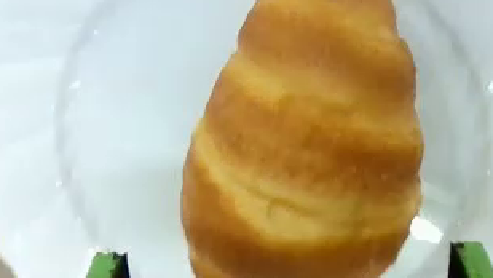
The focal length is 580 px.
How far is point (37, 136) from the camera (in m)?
0.191
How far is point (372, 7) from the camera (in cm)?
14.4
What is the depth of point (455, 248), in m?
0.140
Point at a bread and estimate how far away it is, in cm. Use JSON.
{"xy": [300, 179], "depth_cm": 14.2}
